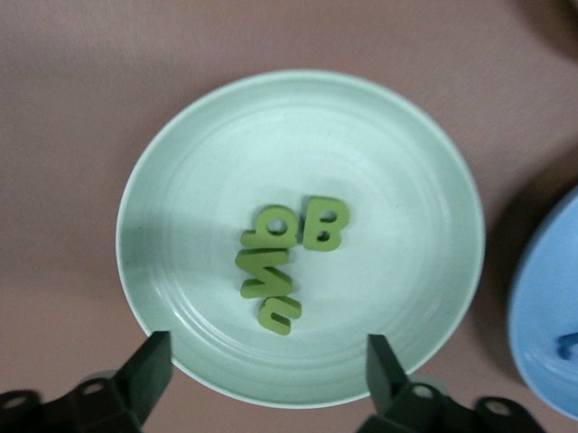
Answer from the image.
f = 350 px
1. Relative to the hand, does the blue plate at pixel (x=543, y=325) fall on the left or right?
right
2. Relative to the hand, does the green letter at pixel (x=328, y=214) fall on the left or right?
right
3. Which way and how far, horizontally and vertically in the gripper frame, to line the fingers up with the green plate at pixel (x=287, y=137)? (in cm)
0.8 to the right, 10.4 up
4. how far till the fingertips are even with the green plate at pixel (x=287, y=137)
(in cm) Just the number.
3.2
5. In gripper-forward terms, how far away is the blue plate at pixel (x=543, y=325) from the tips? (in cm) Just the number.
5.8
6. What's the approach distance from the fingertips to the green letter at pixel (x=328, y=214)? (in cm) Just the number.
4.2
